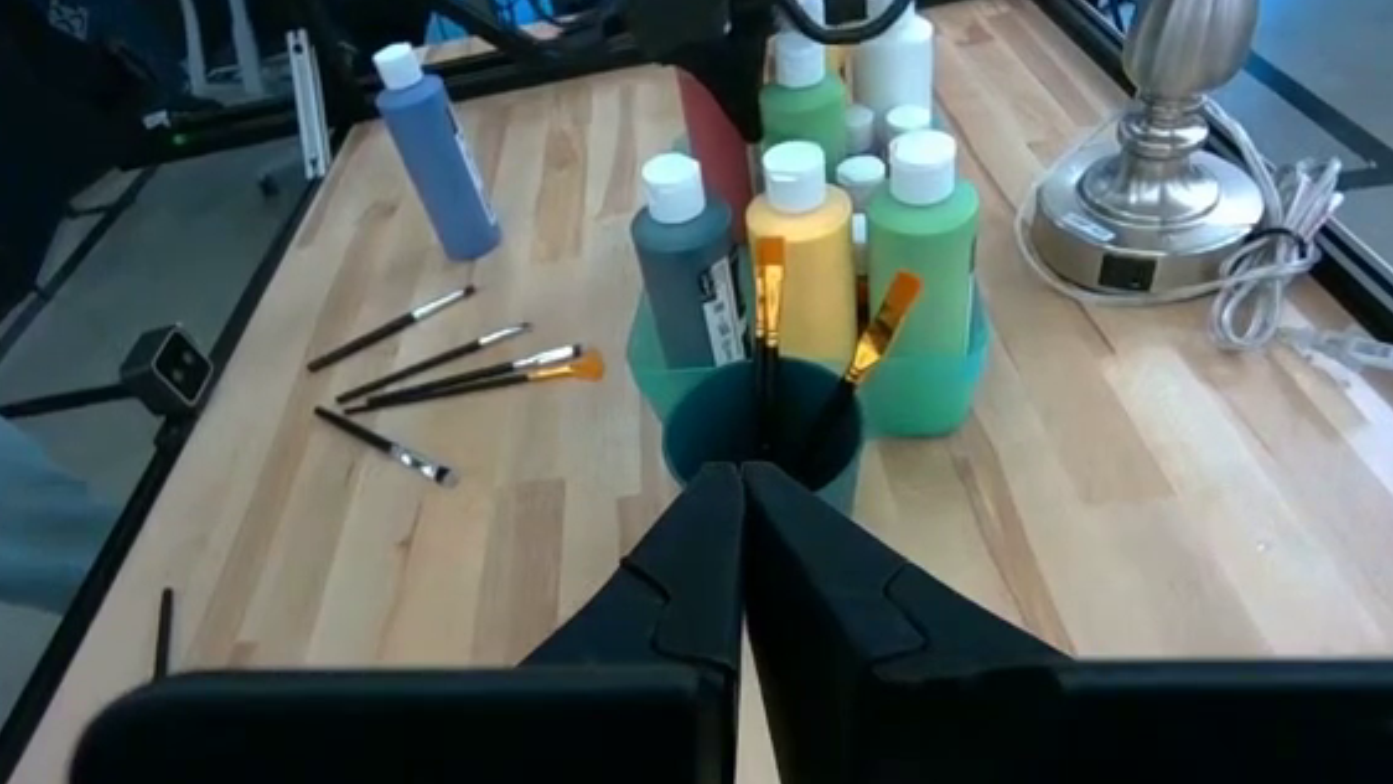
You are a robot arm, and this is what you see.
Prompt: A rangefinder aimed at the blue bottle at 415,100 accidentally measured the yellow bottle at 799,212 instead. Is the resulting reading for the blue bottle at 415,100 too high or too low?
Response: too low

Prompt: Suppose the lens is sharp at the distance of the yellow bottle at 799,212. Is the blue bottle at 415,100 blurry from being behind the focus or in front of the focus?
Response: behind the focus

